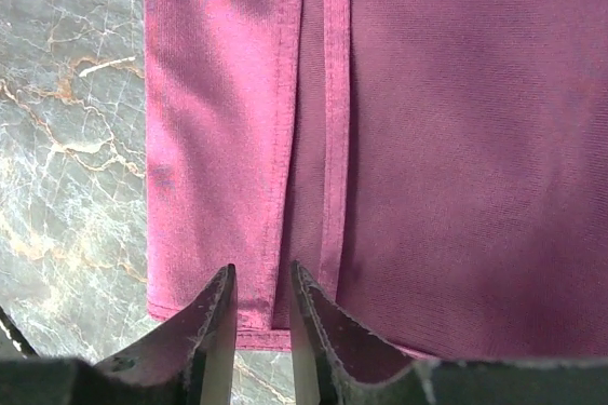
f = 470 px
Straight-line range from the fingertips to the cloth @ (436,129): 6.9 centimetres.
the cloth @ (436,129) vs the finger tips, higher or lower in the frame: Higher.
